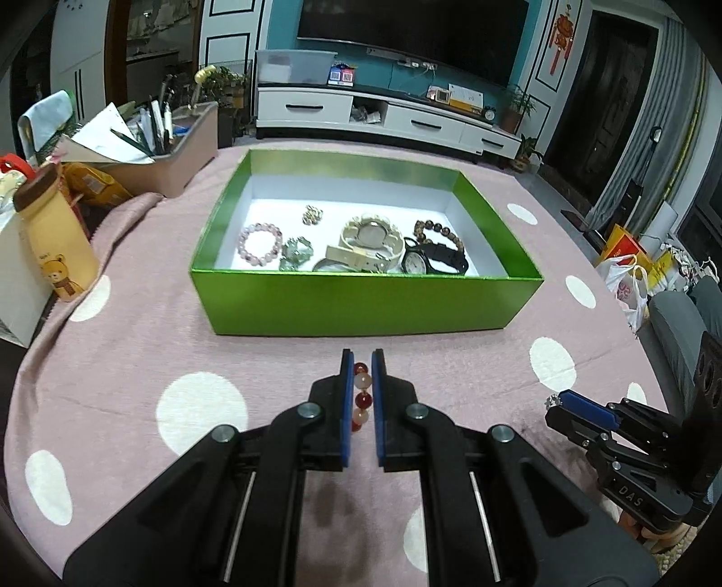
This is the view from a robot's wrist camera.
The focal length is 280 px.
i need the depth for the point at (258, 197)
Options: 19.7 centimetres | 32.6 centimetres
32.6 centimetres
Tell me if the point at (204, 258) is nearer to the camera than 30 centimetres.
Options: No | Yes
Yes
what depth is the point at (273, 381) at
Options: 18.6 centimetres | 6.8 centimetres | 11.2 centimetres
18.6 centimetres
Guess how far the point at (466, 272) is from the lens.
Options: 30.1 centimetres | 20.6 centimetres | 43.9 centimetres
30.1 centimetres
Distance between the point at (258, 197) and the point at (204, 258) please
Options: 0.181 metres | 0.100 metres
0.181 metres
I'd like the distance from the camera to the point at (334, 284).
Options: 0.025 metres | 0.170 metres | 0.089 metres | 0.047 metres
0.170 metres
